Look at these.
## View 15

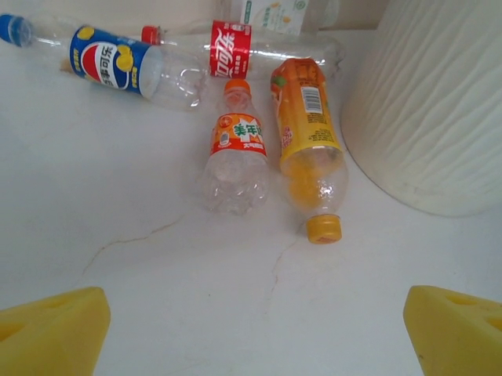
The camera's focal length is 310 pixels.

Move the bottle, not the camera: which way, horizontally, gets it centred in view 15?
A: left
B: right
B: right

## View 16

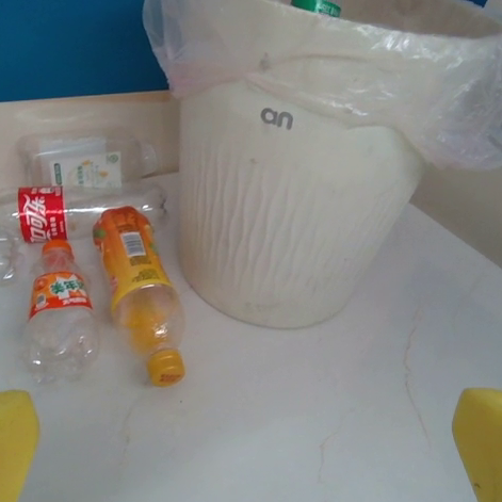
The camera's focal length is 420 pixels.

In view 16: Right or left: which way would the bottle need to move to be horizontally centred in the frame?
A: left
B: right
B: right

